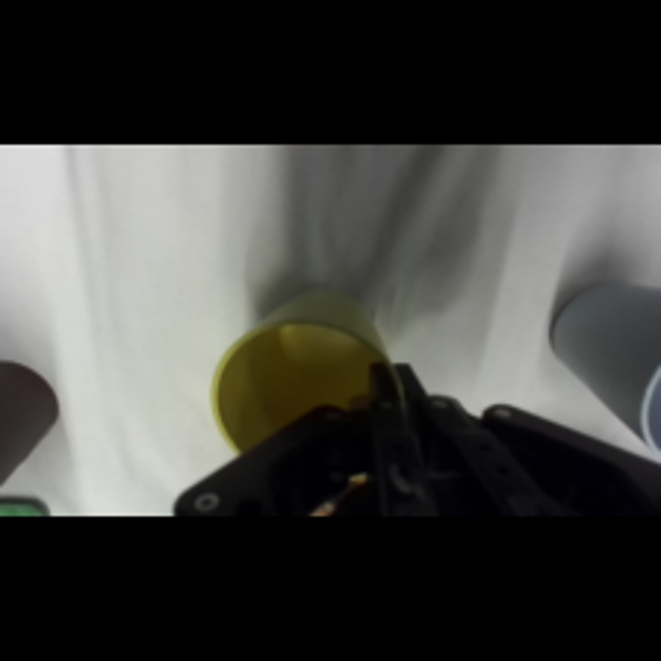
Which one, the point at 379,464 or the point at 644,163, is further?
the point at 644,163

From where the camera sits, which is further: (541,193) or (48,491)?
(48,491)

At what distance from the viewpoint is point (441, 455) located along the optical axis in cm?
10.2

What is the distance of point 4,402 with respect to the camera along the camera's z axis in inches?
7.65

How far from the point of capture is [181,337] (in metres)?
0.216

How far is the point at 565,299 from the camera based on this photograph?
0.696 ft

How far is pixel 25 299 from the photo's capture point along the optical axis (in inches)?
8.14

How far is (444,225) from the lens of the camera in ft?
0.648

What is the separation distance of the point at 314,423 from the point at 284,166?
0.140 m

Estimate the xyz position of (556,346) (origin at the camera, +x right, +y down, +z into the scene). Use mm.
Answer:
(136, 7, 216)

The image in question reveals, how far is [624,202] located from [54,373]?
13.67 inches

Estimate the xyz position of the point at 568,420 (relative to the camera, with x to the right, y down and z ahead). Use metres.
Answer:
(0.158, 0.058, 0.239)

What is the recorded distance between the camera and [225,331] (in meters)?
0.215

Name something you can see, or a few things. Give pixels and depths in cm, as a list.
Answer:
- yellow cup (296, 382): 20.1 cm

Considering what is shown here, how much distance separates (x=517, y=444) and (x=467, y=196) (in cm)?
13.9

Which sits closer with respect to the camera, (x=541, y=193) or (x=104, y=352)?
(x=541, y=193)

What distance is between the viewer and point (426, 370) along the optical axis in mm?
226

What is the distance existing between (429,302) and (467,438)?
0.423 feet
